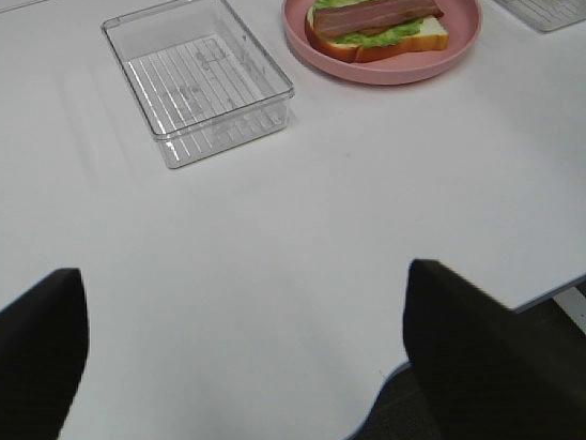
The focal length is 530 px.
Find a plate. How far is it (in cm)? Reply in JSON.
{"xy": [459, 3], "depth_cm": 58.5}
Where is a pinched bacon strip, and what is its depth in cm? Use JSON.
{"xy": [373, 16], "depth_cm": 55.6}
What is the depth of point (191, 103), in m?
0.533
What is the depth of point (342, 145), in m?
0.484
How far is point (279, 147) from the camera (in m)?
0.487
